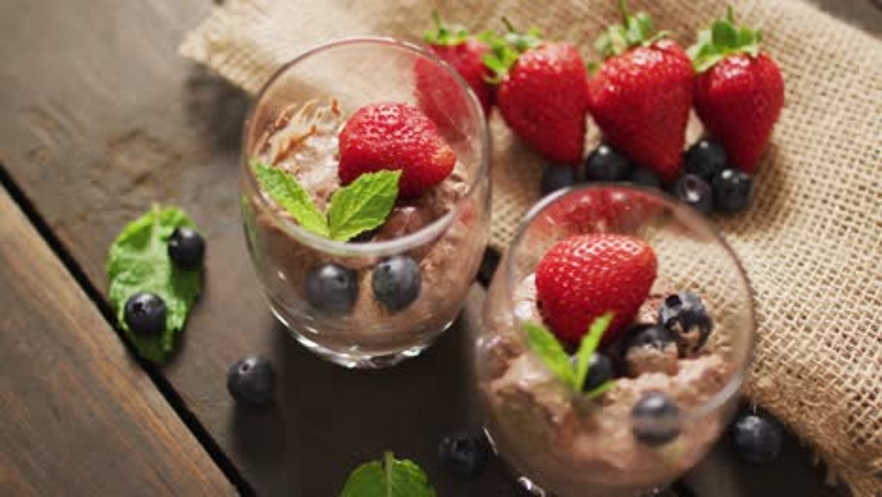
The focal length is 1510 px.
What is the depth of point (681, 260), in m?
0.461
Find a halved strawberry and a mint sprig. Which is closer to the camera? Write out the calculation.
Halved strawberry: at (594, 283), depth ≈ 41.9 cm
Mint sprig: at (151, 277), depth ≈ 49.4 cm
Compare the depths: 41.9 < 49.4
Closer: halved strawberry
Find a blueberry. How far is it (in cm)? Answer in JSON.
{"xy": [686, 320], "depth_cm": 42.3}
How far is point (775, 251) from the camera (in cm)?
49.2
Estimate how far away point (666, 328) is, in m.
0.424
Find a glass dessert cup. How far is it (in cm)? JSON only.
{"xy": [411, 223], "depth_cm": 43.1}
